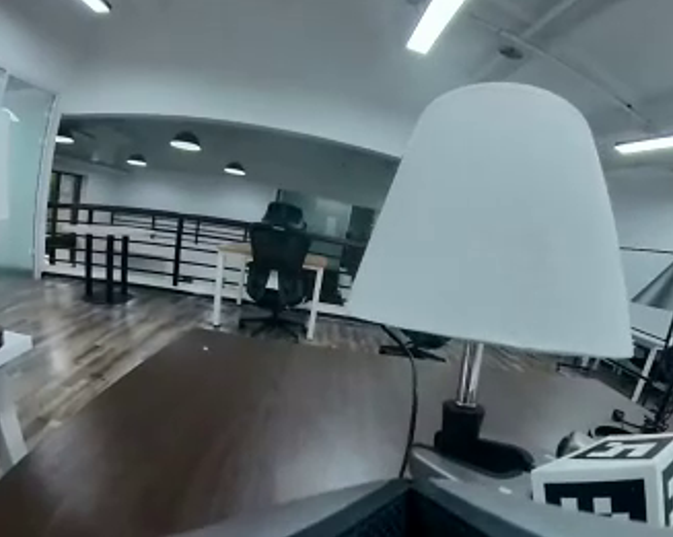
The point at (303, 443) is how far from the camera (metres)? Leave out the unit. 0.36
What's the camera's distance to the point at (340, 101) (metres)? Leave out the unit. 3.54
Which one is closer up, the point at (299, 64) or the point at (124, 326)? point at (124, 326)
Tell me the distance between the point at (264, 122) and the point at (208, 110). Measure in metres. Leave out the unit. 0.67
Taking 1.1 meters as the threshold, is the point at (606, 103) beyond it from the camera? Yes
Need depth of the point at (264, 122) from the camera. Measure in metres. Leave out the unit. 3.54
